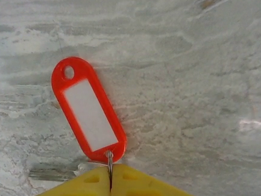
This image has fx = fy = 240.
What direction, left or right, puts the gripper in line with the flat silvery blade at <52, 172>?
Left
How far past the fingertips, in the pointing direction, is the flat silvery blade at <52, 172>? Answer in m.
Approx. 0.022 m
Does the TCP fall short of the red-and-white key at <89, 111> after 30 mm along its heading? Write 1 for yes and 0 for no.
0
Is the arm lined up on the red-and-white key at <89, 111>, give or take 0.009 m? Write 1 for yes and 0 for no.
0
